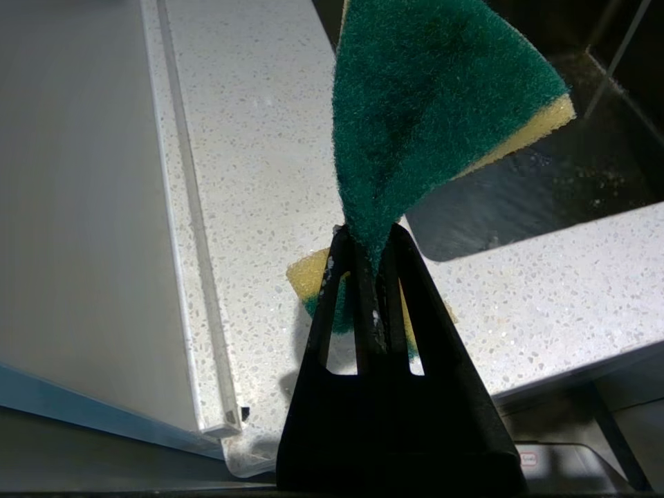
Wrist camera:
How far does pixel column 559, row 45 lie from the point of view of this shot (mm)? Approx. 756 mm.
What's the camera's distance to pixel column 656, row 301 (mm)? Approx. 332 mm.
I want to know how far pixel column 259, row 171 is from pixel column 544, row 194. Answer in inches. Approx. 17.5 in.
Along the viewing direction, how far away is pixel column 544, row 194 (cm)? Approx. 64.8 cm.
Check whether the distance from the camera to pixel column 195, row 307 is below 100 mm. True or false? False.
